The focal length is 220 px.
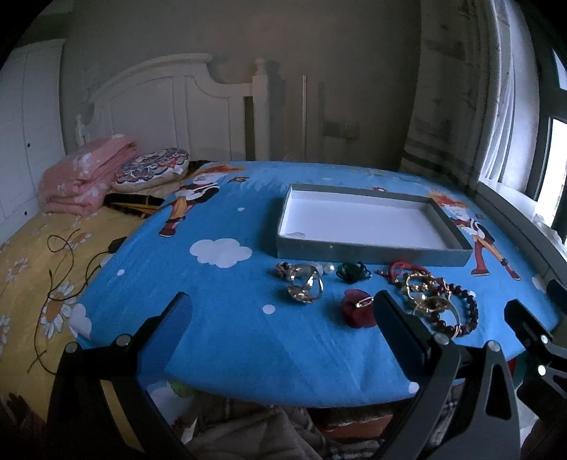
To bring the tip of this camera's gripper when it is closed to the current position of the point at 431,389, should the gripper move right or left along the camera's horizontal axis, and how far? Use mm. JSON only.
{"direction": "right", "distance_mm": 44}

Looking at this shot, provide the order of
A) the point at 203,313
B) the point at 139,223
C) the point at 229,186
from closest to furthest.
the point at 203,313 → the point at 229,186 → the point at 139,223

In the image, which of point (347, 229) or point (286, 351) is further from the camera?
point (347, 229)

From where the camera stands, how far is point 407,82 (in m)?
0.76

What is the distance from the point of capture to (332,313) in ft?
0.68

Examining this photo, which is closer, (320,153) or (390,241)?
(390,241)

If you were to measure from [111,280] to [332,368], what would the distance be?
0.29m

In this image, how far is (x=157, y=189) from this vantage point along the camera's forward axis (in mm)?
717

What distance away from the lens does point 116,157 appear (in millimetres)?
883

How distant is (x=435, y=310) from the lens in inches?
7.36

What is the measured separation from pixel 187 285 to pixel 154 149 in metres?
1.19

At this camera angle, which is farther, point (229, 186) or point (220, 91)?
point (220, 91)

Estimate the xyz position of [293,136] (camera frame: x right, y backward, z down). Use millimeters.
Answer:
(51, -1005, -475)

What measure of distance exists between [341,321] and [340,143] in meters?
0.99

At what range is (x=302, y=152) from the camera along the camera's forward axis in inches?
41.07

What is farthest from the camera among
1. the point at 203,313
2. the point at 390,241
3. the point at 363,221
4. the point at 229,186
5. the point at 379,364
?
the point at 229,186

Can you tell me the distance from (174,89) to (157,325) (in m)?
1.25

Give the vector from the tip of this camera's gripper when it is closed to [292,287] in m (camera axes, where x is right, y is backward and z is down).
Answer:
(0.010, -0.087, 0.020)

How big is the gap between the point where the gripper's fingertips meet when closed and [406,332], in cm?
7.8

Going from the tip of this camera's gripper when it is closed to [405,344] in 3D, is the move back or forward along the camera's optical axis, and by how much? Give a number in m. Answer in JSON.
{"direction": "back", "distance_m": 0.061}

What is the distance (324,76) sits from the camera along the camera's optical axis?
82.7 centimetres

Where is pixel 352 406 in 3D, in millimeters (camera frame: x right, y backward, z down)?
(57, -131, 143)

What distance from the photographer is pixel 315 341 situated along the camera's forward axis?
0.596 feet

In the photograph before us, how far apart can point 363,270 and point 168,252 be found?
26.6cm

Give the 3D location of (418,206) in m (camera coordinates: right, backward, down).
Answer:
(0.275, -0.380, -0.055)

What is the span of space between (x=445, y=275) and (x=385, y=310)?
232mm

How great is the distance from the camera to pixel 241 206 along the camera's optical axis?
1.307 ft
